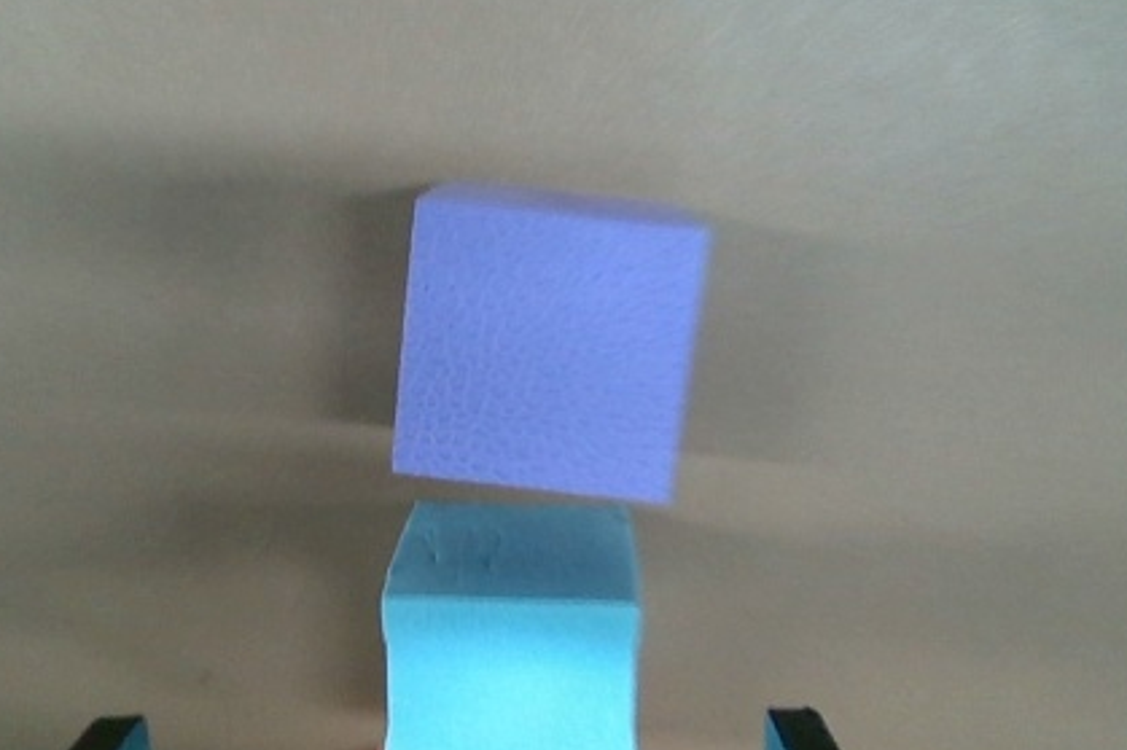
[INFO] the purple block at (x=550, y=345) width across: 6cm.
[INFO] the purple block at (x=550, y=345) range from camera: 22cm.
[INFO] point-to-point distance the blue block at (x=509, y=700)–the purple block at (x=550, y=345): 8cm.
